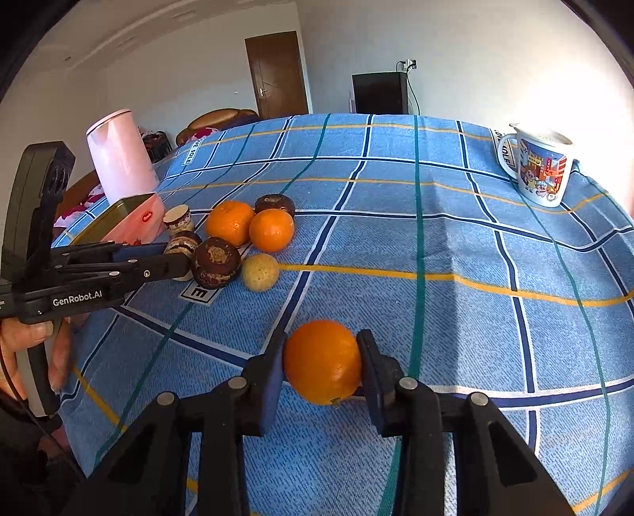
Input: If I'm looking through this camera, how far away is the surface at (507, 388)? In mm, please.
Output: 90 millimeters
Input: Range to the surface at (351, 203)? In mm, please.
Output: 237 millimeters
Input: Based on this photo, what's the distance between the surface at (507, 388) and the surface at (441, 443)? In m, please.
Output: 0.083 meters
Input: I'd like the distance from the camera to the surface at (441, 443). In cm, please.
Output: 4.6 centimeters
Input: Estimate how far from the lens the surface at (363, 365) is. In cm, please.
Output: 9.4 centimeters
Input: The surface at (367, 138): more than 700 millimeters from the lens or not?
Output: No
